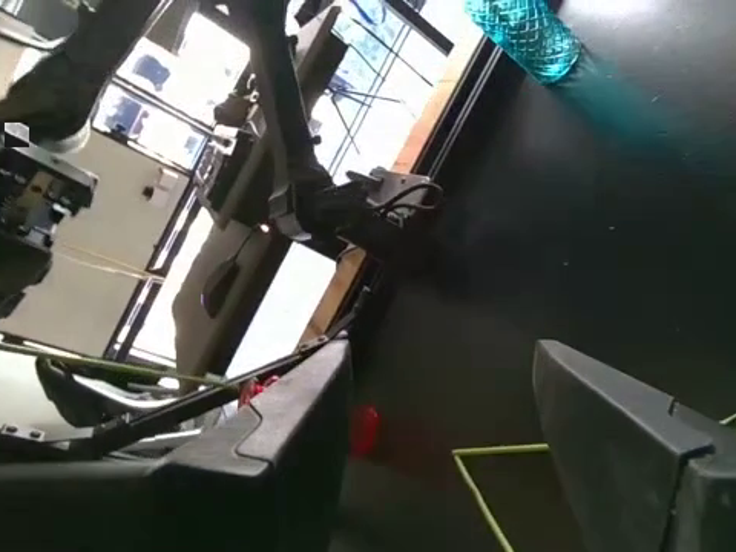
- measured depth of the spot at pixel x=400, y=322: 54.8 centimetres
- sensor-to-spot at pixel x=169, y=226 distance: 296.7 centimetres
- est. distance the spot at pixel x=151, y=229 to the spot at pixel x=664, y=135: 296.0 centimetres
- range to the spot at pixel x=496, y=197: 49.4 centimetres
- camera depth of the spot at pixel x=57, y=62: 45.0 centimetres
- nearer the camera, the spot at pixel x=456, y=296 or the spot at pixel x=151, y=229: The spot at pixel x=456, y=296
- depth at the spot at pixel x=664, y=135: 34.9 centimetres
